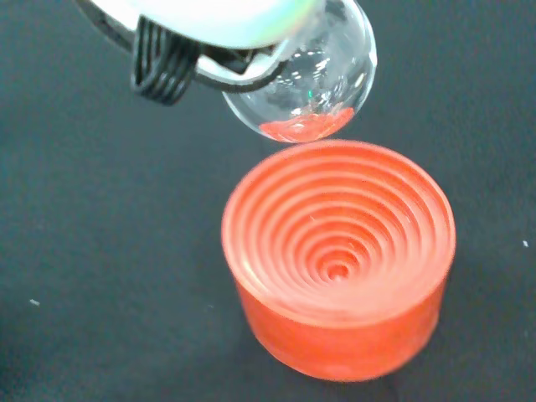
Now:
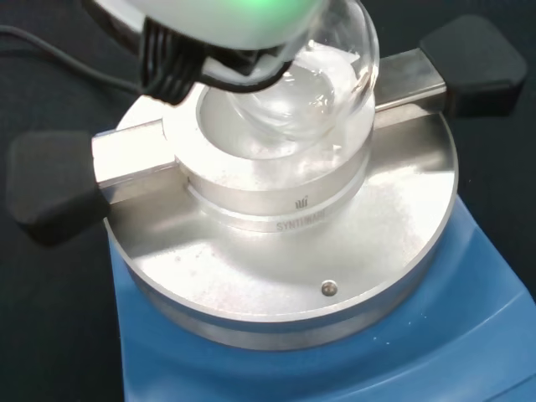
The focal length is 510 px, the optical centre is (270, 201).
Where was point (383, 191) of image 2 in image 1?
out of view
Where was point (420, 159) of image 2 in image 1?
out of view
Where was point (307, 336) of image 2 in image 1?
out of view
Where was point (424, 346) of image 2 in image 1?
out of view
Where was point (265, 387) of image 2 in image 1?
out of view
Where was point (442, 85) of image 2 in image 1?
out of view
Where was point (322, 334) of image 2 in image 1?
out of view
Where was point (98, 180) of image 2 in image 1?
out of view
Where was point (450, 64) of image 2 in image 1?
out of view
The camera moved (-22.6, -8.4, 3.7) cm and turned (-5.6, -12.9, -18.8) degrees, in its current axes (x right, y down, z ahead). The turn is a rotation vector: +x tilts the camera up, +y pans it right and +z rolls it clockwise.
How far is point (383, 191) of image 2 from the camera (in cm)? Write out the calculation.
Same point in image 1: out of view, so can't triangulate
Estimated depth ≈ 19.8 cm
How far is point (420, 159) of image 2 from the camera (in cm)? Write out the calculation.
Same point in image 1: out of view, so can't triangulate
Estimated depth ≈ 20.4 cm
